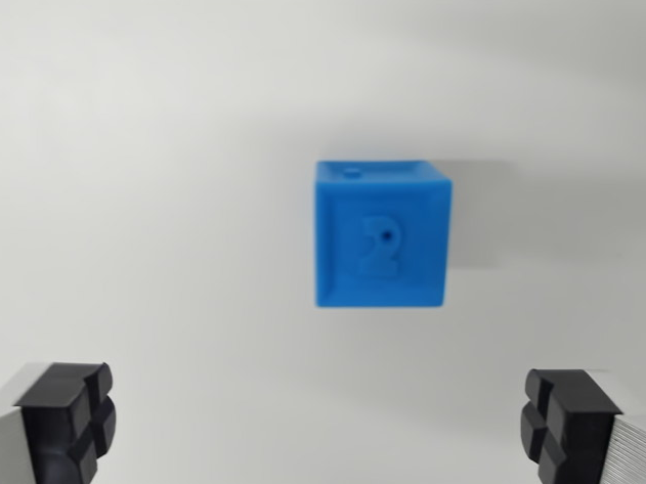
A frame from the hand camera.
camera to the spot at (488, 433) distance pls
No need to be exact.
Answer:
Estimated at 293 millimeters.
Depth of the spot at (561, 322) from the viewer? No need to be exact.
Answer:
I'd estimate 273 millimeters.
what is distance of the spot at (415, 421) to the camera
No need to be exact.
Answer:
The camera is 291 millimeters from the spot at (415, 421).
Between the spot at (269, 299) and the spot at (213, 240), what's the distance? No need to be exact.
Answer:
42 millimeters
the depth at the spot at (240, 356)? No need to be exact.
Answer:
The spot at (240, 356) sits about 280 millimeters away.
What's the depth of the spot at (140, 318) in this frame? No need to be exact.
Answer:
The spot at (140, 318) sits about 275 millimeters away.
